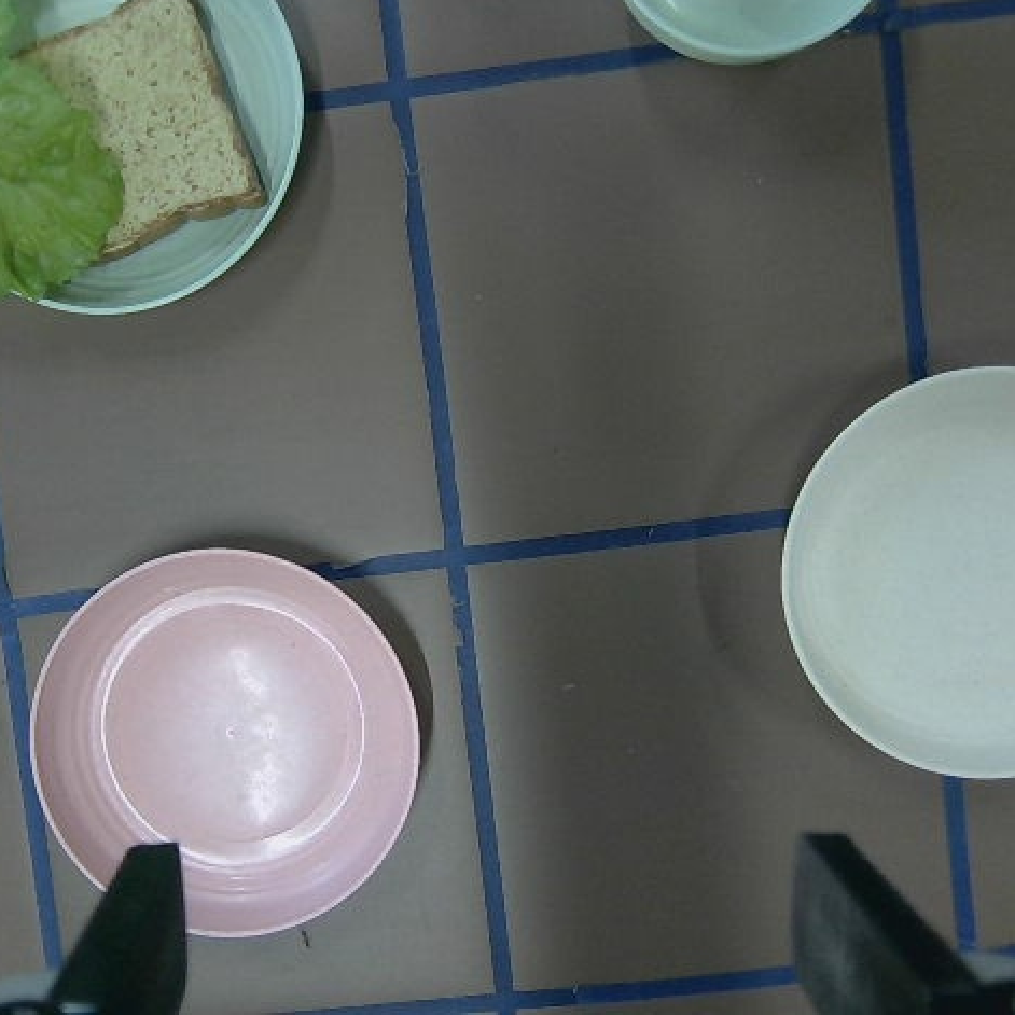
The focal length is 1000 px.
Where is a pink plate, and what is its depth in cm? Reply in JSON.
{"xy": [229, 735], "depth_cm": 53.1}
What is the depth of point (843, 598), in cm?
50.5
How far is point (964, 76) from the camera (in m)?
0.494
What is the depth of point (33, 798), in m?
0.544
